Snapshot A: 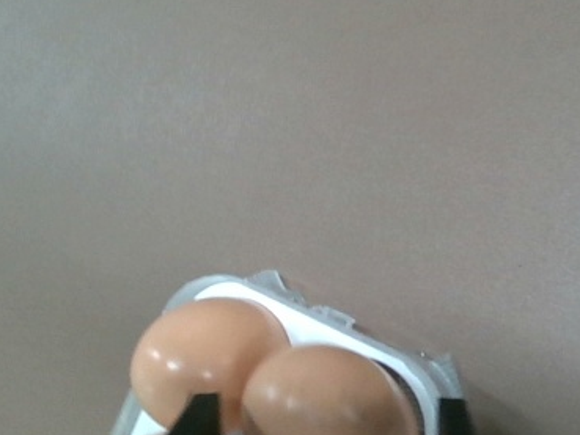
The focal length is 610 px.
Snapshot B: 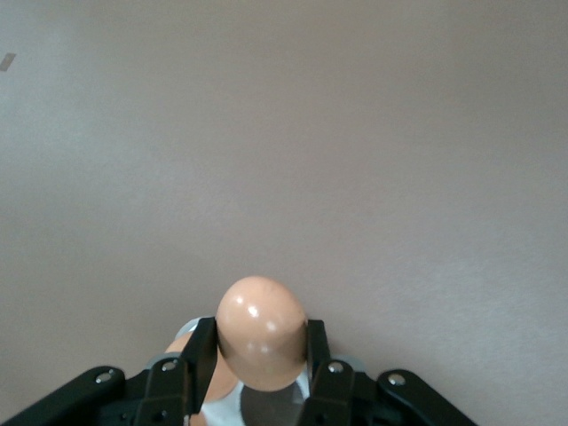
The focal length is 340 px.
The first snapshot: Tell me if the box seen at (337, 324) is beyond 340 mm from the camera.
no
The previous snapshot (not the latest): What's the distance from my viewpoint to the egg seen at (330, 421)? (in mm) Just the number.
144
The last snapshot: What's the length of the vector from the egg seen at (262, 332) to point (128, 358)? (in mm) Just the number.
178
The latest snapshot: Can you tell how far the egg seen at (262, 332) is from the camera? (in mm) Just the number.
146
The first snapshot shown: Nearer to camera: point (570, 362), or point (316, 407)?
point (316, 407)
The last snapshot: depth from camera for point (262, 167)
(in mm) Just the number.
287
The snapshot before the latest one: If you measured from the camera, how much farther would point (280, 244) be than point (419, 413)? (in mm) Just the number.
63
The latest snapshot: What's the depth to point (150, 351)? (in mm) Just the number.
264
